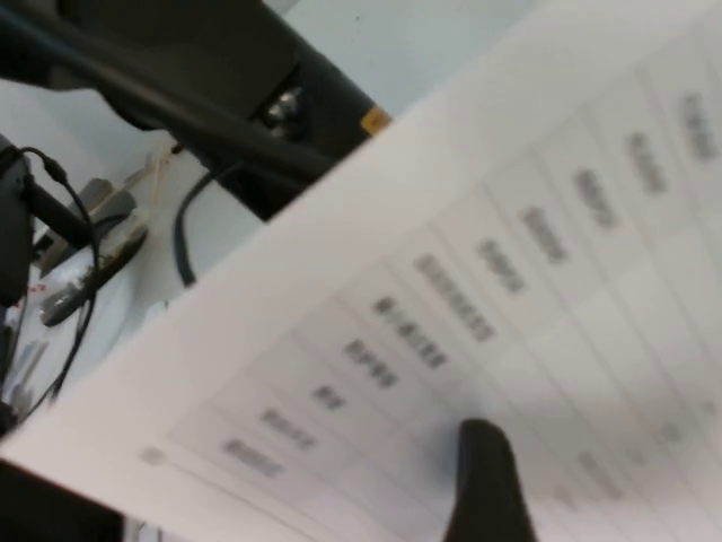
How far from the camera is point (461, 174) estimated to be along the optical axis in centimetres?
10.1

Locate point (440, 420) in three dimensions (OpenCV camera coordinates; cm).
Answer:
(1.4, 2.3, 11.9)

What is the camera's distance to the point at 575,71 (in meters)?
0.099

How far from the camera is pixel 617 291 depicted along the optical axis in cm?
11.7

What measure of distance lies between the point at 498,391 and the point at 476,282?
0.022 m

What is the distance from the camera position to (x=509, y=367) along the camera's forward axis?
118mm

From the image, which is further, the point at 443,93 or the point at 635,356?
the point at 635,356

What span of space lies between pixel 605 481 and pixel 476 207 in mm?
69

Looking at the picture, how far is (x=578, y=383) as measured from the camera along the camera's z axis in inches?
4.85

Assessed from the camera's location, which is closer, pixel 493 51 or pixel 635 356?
pixel 493 51

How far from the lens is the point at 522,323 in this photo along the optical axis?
0.375 ft

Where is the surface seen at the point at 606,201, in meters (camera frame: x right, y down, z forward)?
(0.039, -0.013, 0.109)

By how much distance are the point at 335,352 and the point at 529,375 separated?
0.036m

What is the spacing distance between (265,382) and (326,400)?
0.035 feet

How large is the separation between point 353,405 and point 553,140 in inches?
2.05

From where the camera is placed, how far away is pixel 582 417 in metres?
0.127

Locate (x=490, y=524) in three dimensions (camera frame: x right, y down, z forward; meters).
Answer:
(0.016, 0.029, 0.084)

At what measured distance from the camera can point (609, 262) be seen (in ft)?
0.376

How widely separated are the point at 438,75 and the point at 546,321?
515 mm

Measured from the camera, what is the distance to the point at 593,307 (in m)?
0.117
